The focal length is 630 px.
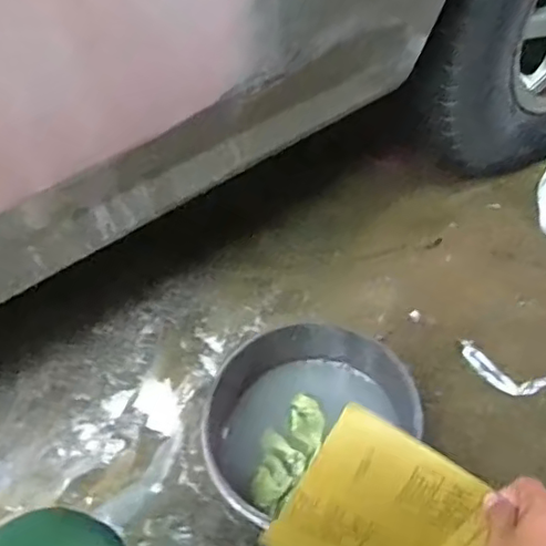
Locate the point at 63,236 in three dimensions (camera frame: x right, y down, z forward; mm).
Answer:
(-205, -36, 646)

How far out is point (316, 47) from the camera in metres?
0.602

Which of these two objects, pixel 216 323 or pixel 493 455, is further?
pixel 216 323

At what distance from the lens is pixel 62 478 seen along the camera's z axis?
909 mm

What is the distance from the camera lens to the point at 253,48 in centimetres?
55.2

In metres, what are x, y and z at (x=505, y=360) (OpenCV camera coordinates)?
(0.355, 0.134, 0.933)

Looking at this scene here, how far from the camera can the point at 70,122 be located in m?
0.519

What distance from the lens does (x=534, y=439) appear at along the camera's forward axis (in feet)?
2.774

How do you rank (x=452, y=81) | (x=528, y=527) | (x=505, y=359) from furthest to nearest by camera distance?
(x=505, y=359) → (x=452, y=81) → (x=528, y=527)

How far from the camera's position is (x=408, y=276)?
1.026 meters

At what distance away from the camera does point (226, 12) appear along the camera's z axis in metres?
0.512

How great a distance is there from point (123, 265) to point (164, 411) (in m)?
0.255

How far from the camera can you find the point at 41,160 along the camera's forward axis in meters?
0.531

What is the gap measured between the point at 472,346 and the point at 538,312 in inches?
5.20

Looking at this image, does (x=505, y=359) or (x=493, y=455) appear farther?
(x=505, y=359)

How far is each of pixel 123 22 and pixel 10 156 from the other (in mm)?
137

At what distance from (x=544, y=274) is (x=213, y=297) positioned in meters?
0.549

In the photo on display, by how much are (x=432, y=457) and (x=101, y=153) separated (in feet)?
1.260

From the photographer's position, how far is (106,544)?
0.543 meters

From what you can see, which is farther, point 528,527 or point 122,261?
point 122,261

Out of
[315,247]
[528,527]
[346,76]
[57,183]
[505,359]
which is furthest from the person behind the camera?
[315,247]

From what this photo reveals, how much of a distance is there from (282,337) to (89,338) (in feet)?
1.346

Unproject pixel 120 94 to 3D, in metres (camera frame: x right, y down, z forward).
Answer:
(-0.123, -0.145, 0.524)
